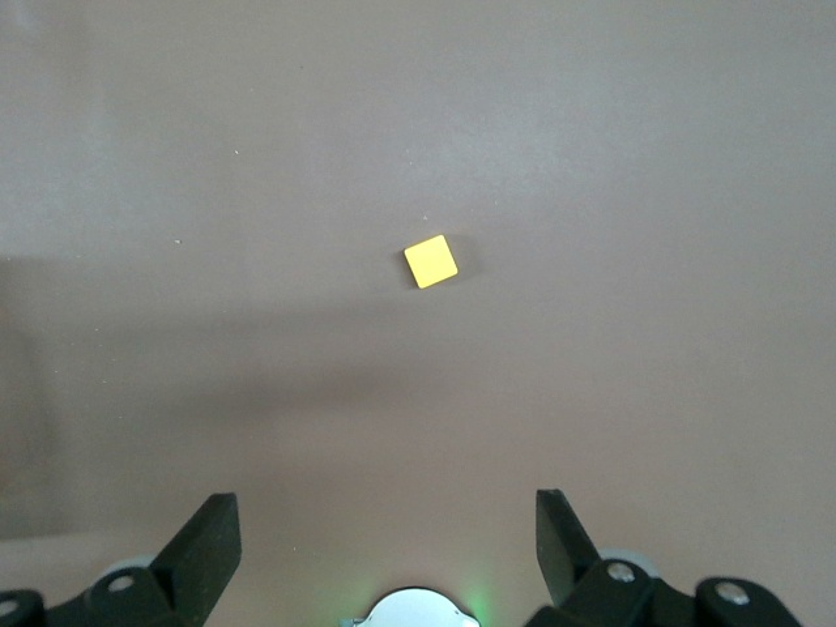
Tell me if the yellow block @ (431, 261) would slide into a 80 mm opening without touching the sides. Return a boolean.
true
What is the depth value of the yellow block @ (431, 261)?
61.0 cm
